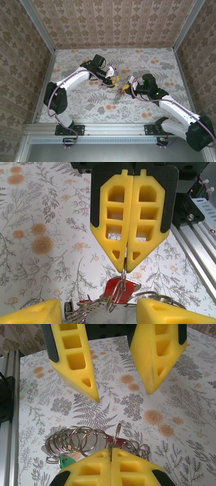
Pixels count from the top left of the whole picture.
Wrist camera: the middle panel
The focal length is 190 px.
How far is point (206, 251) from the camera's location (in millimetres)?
369

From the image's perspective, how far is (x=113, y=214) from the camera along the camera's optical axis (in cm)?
12.5

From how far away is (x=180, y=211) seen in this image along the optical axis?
411 millimetres

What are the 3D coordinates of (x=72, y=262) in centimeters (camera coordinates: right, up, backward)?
(-6.3, -3.3, -32.8)

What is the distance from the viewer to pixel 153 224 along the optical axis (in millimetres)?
117

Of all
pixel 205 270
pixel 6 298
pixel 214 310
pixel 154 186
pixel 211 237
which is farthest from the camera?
pixel 211 237

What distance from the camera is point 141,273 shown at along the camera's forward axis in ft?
1.08

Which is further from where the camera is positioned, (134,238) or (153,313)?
(134,238)

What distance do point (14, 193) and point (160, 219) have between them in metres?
0.40

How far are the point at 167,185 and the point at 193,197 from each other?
0.40m

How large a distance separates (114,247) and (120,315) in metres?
0.08

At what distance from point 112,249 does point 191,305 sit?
0.24m

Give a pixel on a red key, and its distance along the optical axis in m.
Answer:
[127, 291], 0.145 m

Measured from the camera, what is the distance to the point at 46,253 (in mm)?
332

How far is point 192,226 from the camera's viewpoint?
0.41 meters

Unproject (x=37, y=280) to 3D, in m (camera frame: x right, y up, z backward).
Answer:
(-0.115, -0.062, -0.301)

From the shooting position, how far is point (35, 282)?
0.30m

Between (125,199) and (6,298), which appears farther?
(6,298)
